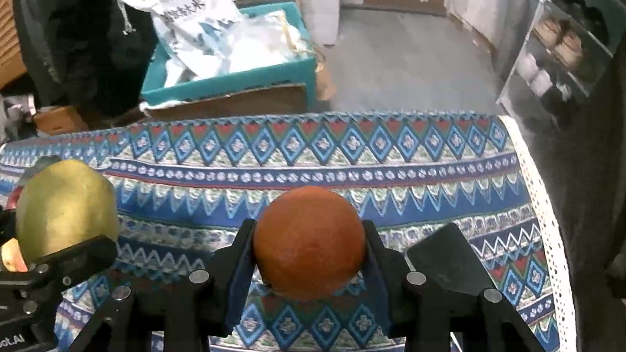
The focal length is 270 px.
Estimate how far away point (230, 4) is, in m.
0.548
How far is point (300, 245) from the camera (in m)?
0.089
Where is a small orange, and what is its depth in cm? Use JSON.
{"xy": [309, 234], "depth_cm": 9.0}
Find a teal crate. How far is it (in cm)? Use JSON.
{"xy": [300, 71], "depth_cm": 48.9}
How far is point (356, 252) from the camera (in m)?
0.091
